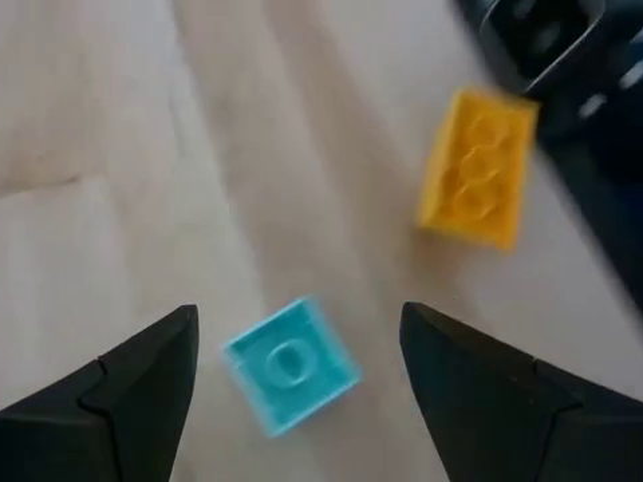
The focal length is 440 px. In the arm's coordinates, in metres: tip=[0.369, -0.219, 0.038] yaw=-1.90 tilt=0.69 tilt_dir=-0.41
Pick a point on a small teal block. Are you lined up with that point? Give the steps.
Small teal block: pixel (290, 364)
Going straight down, the gripper lands at: (288, 337)
Gap right in the image ≈ 0.000 m
Gap up in the image ≈ -0.009 m
Image right, in the arm's axes = (cos(yaw), sin(yaw)) = (cos(-1.90), sin(-1.90)) = (-0.323, -0.946)
Image up, in the arm's axes = (-sin(yaw), cos(yaw)) = (0.946, -0.323)
Move = gap right · image right + gap up · image up = 0.000 · (-0.323, -0.946) + (-0.009) · (0.946, -0.323) = (-0.009, 0.003) m
Target = tip + move = (0.369, -0.219) + (-0.009, 0.003) = (0.360, -0.216) m
Length of the move = √((-0.009)² + 0.003²) = 0.009 m
Lined up (within 0.02 m)? 0.009 < 0.02, so yes
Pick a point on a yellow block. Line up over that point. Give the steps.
Yellow block: pixel (477, 166)
Going straight down, the gripper lands at: (288, 337)
Gap right in the image ≈ 0.074 m
Gap up in the image ≈ 0.065 m
Image right, in the arm's axes = (cos(yaw), sin(yaw)) = (cos(-1.90), sin(-1.90)) = (-0.323, -0.946)
Image up, in the arm's axes = (-sin(yaw), cos(yaw)) = (0.946, -0.323)
Move = gap right · image right + gap up · image up = 0.074 · (-0.323, -0.946) + 0.065 · (0.946, -0.323) = (0.038, -0.091) m
Target = tip + move = (0.369, -0.219) + (0.038, -0.091) = (0.407, -0.310) m
Length of the move = √(0.038² + (-0.091)²) = 0.099 m
Lined up to begin with (within 0.02 m)? 0.099 ≥ 0.02, so no
